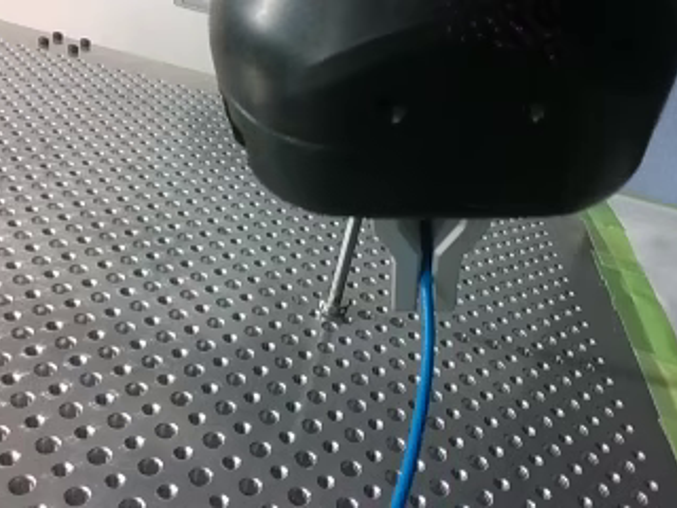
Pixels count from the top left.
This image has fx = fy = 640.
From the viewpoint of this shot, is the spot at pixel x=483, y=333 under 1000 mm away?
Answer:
Yep
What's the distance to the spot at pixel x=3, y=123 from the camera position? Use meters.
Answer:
0.505 m
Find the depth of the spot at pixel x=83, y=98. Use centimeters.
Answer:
58.8 cm
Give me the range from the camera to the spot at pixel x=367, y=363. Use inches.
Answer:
13.6 in
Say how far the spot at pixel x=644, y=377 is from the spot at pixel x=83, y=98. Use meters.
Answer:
0.507 m
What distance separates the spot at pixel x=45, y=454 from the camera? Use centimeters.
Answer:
25.5 cm
